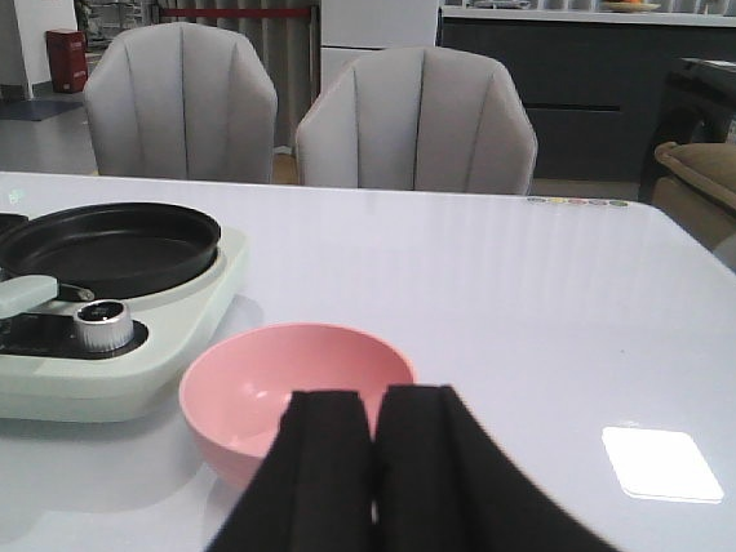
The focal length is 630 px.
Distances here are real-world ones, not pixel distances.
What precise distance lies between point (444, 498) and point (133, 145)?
178.2cm

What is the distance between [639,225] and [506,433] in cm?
49.6

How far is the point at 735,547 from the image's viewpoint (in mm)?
342

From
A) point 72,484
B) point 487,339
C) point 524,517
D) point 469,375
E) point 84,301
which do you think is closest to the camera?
point 524,517

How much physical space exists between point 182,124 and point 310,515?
182.1 cm

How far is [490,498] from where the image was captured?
8.1 cm

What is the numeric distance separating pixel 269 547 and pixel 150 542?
29.5 cm

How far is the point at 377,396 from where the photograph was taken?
1.294ft

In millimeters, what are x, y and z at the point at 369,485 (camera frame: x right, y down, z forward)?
(0, 30, 92)

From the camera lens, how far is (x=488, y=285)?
0.63 metres

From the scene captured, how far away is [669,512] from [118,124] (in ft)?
5.33

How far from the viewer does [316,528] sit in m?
0.08

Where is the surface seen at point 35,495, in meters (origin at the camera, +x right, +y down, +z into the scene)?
(-0.184, 0.121, 0.354)

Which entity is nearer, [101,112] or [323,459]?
[323,459]

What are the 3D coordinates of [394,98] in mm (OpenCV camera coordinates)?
(56, -375, 1337)

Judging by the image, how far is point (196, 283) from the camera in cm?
46.2

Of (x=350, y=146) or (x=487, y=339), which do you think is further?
(x=350, y=146)

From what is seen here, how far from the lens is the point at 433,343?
522 mm

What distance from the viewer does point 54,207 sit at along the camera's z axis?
0.79 metres

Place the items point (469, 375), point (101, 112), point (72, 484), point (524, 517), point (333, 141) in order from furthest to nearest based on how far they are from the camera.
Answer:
point (101, 112) > point (333, 141) > point (469, 375) > point (72, 484) > point (524, 517)

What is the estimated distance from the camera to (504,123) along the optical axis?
124.2 cm

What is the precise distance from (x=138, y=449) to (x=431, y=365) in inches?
8.55

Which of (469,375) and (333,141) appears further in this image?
(333,141)
